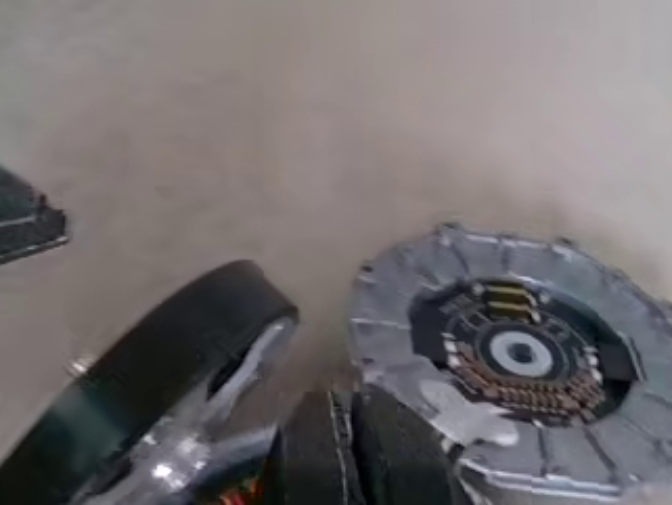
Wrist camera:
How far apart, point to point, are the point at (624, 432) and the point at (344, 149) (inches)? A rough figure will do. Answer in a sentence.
The segment joining the point at (624, 432) and the point at (344, 149) has a length of 5 in.
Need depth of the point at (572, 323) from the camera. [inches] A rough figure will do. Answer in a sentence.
The camera sees the point at (572, 323) at a depth of 8 in.
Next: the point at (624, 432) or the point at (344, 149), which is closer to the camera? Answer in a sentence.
Between the point at (624, 432) and the point at (344, 149), the one that comes first in depth is the point at (624, 432).
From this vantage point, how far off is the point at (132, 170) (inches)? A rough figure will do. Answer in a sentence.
The point at (132, 170) lies at roughly 11 in from the camera.
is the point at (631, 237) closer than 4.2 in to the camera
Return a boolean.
False
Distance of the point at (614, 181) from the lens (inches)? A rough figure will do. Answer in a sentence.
From the viewpoint of this photo, the point at (614, 181) is 10 in away.
